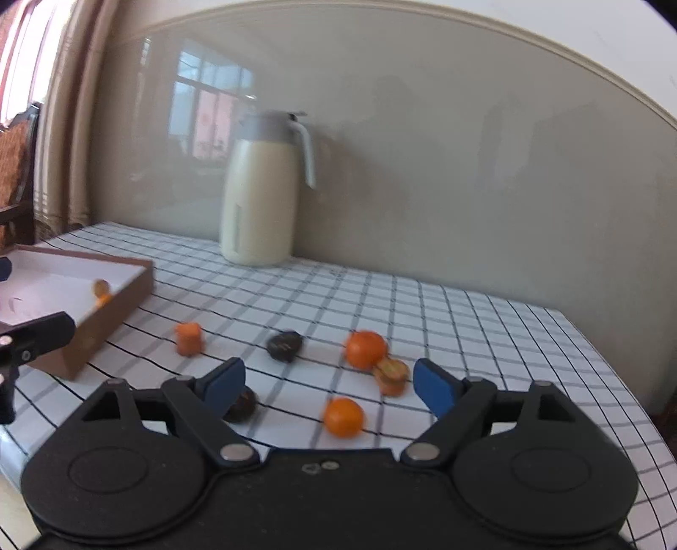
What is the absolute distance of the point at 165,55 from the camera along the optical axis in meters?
0.535

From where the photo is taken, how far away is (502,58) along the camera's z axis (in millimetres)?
418

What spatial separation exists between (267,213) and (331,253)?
165mm

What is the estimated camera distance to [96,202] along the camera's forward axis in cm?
70.1

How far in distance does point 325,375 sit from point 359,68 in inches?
21.11

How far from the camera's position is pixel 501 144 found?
481 mm

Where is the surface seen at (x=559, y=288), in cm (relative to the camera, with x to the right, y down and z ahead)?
(48.0, 0.3, 53.9)

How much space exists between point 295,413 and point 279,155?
15.77 inches

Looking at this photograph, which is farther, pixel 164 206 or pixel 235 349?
pixel 164 206

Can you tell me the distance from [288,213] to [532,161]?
47.4 cm

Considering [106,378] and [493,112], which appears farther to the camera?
[493,112]

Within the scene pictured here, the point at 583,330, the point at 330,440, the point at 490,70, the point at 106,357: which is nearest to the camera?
the point at 330,440

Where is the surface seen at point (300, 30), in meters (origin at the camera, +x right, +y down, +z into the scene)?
(-0.065, -0.519, 0.477)

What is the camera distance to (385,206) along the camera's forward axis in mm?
568

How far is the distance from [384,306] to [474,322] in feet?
0.473

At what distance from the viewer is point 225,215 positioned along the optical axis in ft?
1.691

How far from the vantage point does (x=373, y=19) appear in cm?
44.4

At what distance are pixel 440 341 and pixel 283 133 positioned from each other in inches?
15.71

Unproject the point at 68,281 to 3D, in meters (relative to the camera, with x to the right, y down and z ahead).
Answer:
(-0.407, -0.010, 0.359)

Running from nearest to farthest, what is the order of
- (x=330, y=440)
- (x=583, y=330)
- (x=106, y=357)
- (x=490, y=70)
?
(x=330, y=440), (x=106, y=357), (x=490, y=70), (x=583, y=330)

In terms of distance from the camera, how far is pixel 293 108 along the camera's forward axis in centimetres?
53.8

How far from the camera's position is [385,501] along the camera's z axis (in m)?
0.044
